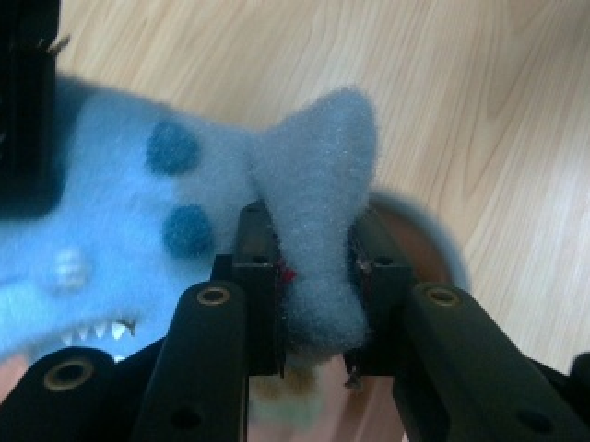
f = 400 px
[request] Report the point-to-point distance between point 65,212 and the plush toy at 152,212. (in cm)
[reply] 2.4 cm
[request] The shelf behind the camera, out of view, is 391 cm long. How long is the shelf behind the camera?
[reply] 391 cm
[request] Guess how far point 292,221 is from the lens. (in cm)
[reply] 8.7 cm
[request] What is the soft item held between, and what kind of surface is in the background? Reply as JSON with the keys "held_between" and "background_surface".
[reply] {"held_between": "black gripper fingers", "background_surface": "light wood-grain surface"}
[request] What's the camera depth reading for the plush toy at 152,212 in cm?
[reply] 9.4 cm
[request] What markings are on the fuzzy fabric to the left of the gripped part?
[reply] Darker blue round spots
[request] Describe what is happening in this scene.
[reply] A black gripper is pinching part of a soft blue toy with a toothy mouth. Beneath it is a round-edged, brownish container with a grey rim. Everything is set over a surface with light wood grain.
